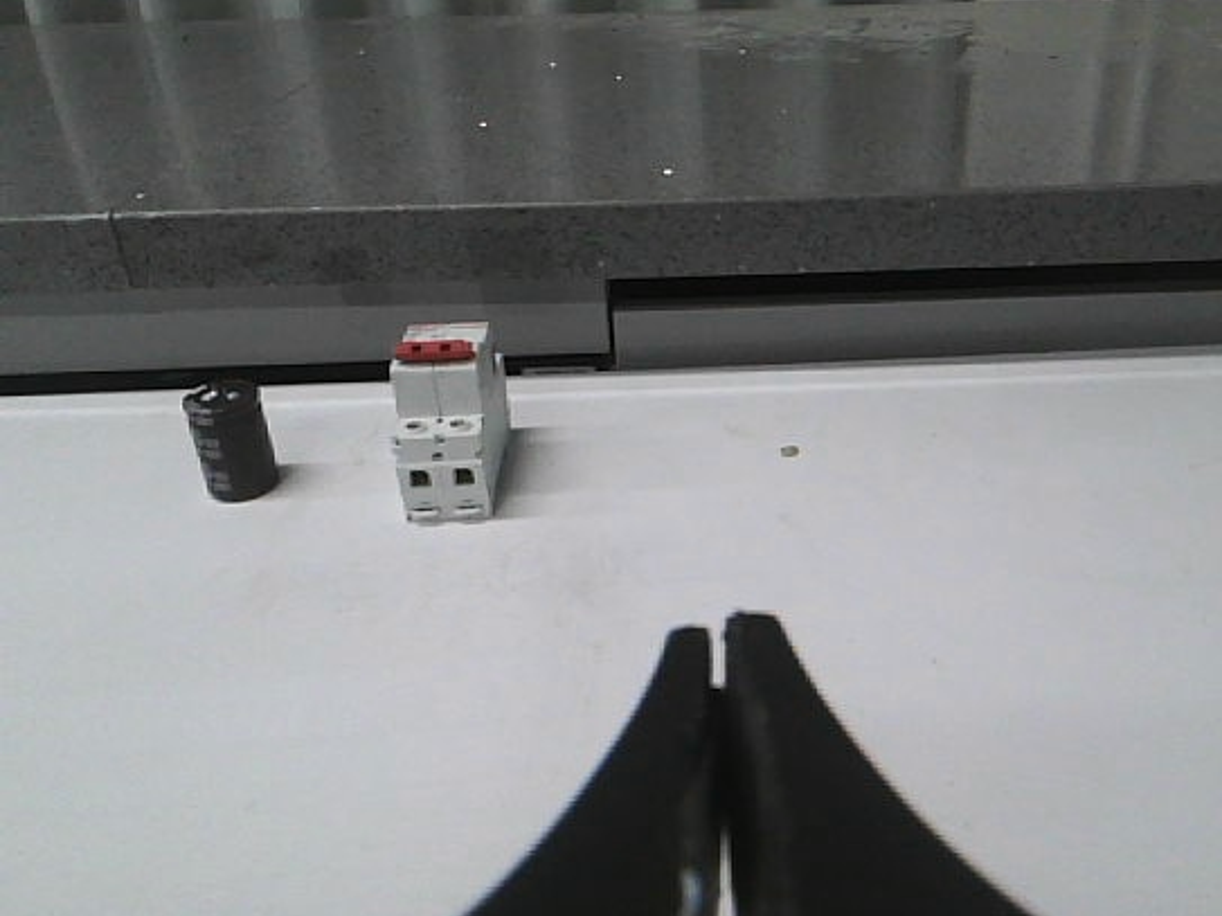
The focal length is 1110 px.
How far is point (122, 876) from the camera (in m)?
0.317
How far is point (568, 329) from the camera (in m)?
0.567
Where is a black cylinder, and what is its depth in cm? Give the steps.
Position in the image: (228, 428)
Edges: (216, 381), (245, 499)
Size in the image = sqrt((245 - 216)^2 + (499 - 381)^2) = 122 px
True size: about 5.2 cm
Depth = focal length * true size / size in the image = 1110 * 5.2 / 122 = 47.3 cm
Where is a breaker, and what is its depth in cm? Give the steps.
Position in the image: (446, 367)
Edges: (446, 325), (453, 519)
Size in the image = sqrt((453 - 446)^2 + (519 - 325)^2) = 194 px
True size: about 8.1 cm
Depth = focal length * true size / size in the image = 1110 * 8.1 / 194 = 46.3 cm
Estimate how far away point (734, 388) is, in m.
0.571
